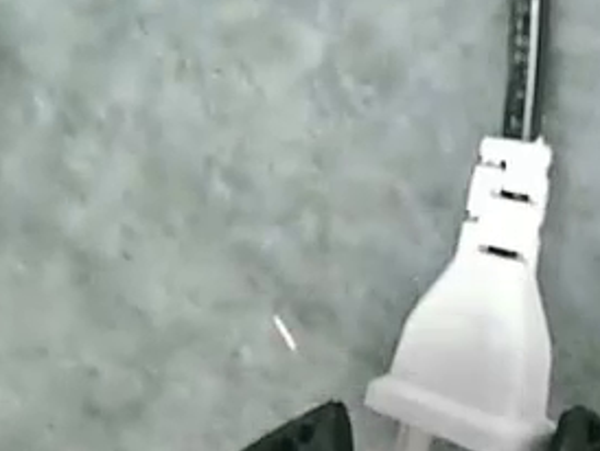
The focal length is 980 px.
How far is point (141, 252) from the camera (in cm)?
12.9
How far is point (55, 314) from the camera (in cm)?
13.0
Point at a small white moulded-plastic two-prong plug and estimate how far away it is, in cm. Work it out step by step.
Pixel: (465, 384)
Endpoints: (414, 308), (547, 370)
Apparent size = √((547 - 414)² + (370 - 308)²) = 147 px
Real size ≈ 2.0 cm
Depth = focal length · real size / apparent size = 980 · 2.0 / 147 = 13.3 cm
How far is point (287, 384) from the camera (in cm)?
13.6
